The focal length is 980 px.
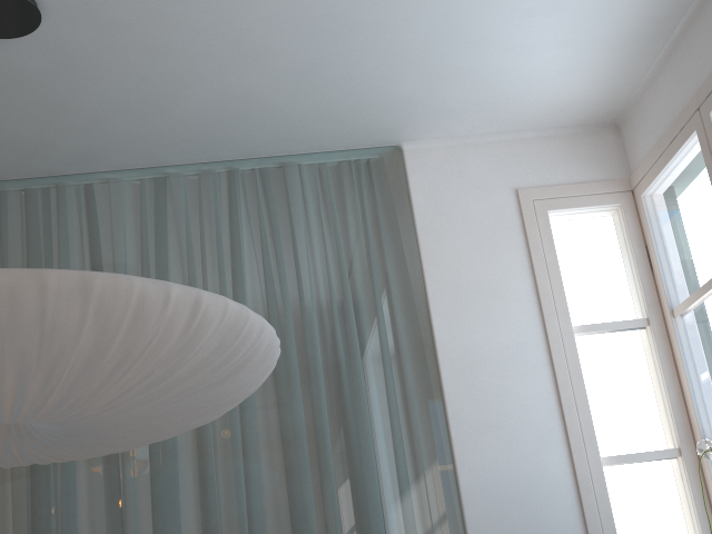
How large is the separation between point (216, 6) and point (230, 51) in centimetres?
27

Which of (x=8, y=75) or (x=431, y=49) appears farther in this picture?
(x=431, y=49)

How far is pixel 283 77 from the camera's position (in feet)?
11.7

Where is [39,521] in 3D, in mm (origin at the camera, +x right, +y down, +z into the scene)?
(-1159, 931, 3551)

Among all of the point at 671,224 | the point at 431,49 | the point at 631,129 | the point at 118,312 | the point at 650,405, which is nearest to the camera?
the point at 118,312

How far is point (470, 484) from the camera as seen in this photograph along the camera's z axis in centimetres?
372

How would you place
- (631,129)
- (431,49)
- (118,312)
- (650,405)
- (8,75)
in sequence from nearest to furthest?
(118,312) → (8,75) → (431,49) → (631,129) → (650,405)

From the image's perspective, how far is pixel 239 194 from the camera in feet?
13.4

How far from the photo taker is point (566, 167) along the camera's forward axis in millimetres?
4233

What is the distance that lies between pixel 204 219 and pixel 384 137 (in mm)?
825

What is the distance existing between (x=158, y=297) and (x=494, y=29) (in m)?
1.88

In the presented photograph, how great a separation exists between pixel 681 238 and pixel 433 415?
34.6 m

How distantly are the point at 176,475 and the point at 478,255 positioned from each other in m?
1.50

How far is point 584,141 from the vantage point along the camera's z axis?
428 centimetres

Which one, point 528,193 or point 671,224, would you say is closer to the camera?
point 528,193

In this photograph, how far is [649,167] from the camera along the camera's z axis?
158 inches

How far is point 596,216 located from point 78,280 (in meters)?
40.6

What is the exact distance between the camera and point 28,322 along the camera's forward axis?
197 centimetres

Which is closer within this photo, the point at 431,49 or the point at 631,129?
the point at 431,49

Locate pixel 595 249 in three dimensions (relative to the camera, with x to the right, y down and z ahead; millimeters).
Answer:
(7655, -547, 31741)

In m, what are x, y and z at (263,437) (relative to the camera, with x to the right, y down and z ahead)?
(-0.35, 0.65, 3.72)

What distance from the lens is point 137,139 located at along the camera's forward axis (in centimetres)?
386

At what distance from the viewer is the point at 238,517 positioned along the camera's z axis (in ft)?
11.8
